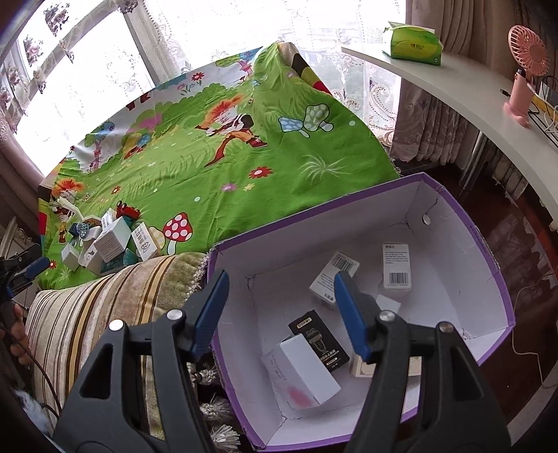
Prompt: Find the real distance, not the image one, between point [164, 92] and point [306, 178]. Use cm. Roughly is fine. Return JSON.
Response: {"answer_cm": 62}

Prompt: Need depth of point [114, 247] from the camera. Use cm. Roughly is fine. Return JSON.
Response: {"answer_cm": 23}

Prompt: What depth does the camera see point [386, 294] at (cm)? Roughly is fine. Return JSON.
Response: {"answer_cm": 25}

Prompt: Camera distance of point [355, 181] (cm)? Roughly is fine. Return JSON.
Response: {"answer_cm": 27}

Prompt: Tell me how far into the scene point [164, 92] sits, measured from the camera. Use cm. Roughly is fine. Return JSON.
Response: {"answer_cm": 55}

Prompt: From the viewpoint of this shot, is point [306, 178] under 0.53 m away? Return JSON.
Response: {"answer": true}

